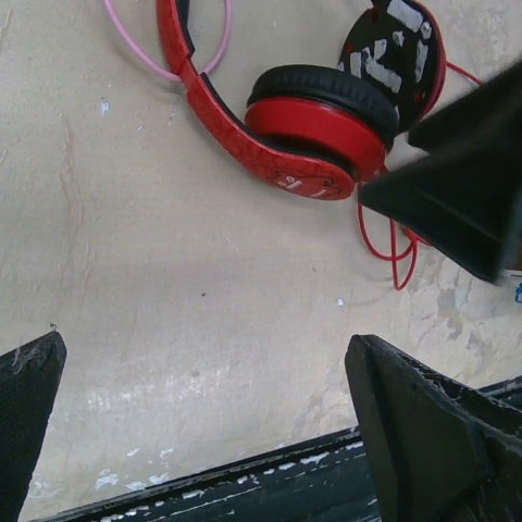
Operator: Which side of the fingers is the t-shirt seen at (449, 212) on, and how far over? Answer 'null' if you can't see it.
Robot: null
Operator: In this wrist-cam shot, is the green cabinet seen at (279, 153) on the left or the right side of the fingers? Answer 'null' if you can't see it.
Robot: null
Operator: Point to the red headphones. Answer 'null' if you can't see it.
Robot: (296, 133)
